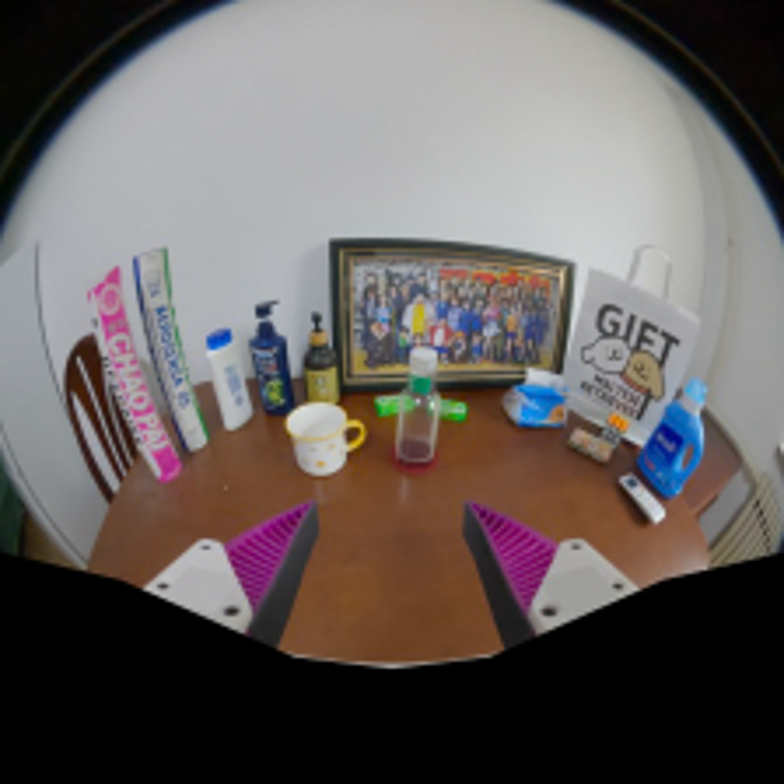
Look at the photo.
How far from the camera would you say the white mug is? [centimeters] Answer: Approx. 44.8 centimeters.
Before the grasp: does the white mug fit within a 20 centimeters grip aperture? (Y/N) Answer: Y.
